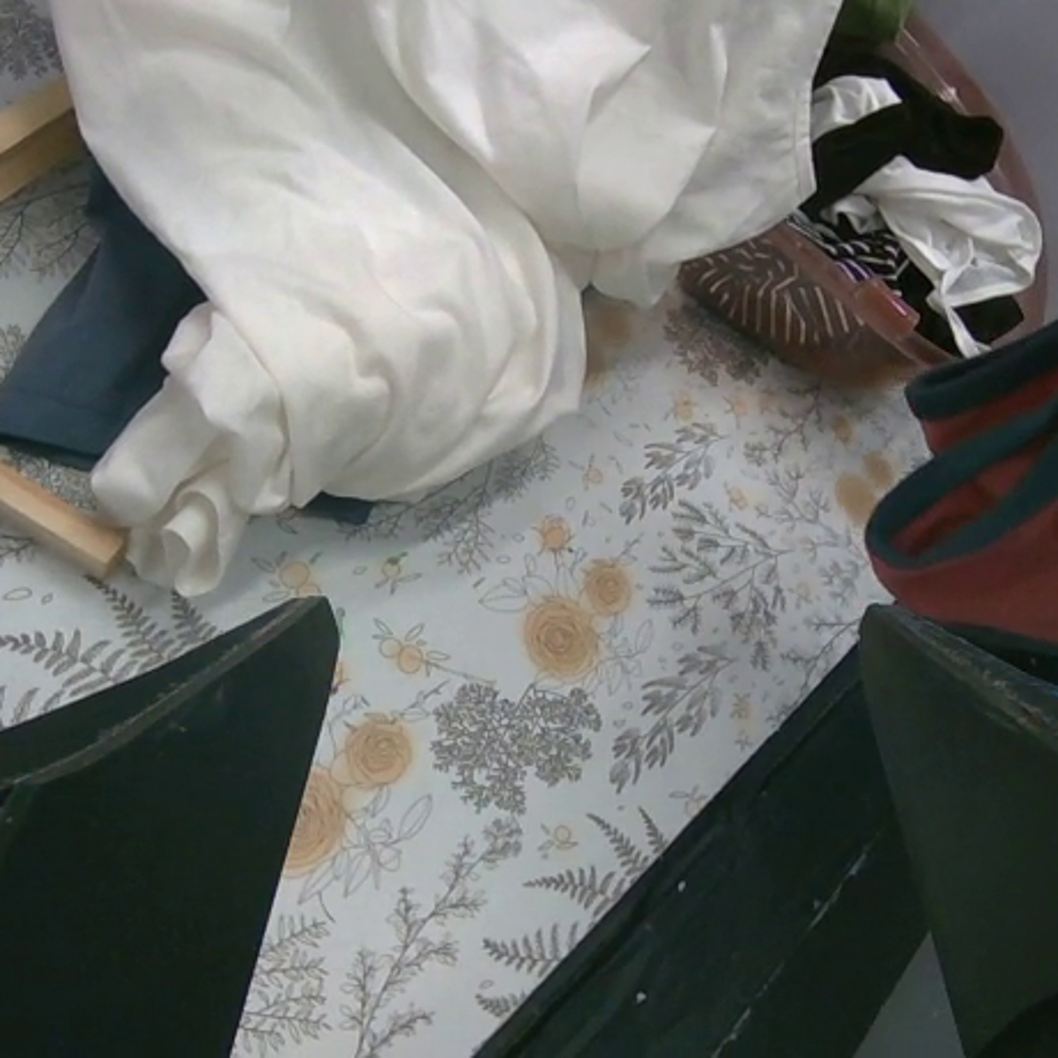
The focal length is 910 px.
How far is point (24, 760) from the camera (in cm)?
8.0
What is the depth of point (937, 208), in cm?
56.6
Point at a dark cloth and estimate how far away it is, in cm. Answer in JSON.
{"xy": [921, 127], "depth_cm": 57.2}
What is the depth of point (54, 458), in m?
0.35
